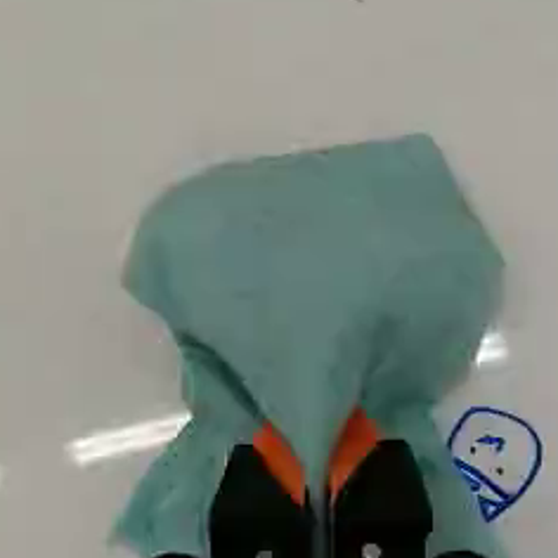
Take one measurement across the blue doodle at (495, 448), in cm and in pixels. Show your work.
Actual size: about 3.7 cm
Edges: (473, 408), (521, 495)
Apparent size = sqrt((521 - 473)^2 + (495 - 408)^2) = 99 px
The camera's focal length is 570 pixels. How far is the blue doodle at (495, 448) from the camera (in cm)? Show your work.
Depth = focal length * actual size / apparent size = 570 * 3.7 / 99 = 21.3 cm
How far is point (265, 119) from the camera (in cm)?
28.3
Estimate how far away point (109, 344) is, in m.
0.276
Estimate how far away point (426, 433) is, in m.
0.211
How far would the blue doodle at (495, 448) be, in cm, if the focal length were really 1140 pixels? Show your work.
Depth = focal length * actual size / apparent size = 1140 * 3.7 / 99 = 42.6 cm
